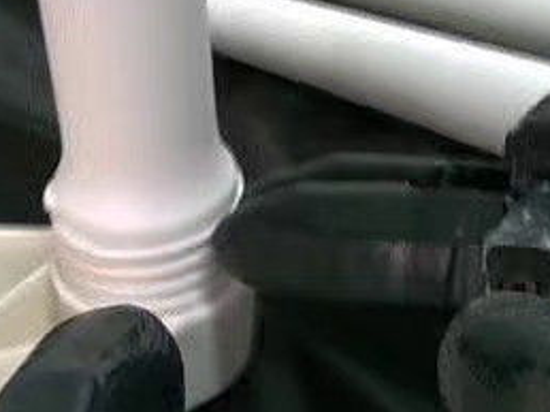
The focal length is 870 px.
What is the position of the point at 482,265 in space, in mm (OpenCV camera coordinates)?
(38, 11, 156)

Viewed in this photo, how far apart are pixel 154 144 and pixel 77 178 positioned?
0.78 inches

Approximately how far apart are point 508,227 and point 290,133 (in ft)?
0.58

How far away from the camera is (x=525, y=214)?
159mm

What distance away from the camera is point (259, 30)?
1.199 feet

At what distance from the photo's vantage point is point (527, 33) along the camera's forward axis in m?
0.37

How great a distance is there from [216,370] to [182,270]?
29 millimetres

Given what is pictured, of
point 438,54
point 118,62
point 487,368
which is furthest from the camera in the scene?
point 438,54

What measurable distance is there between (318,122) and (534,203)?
17.9 cm

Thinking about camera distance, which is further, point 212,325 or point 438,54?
point 438,54

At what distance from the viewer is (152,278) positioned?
18.6 centimetres

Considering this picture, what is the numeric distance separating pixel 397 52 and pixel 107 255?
185mm

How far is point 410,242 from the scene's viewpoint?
0.521 feet

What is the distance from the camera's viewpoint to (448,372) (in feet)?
0.33

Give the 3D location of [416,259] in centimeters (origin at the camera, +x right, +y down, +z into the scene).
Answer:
(2.6, 1.0, 15.8)

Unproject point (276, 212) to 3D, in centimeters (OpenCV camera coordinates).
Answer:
(0.0, 0.2, 17.6)

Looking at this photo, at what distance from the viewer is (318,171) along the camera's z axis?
0.20 m

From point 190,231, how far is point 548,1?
0.815 feet

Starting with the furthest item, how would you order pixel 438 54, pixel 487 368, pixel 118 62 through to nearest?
1. pixel 438 54
2. pixel 118 62
3. pixel 487 368

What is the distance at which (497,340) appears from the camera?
0.09 metres

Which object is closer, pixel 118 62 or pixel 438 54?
pixel 118 62

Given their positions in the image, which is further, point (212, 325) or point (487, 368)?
point (212, 325)

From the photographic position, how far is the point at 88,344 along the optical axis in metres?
0.08
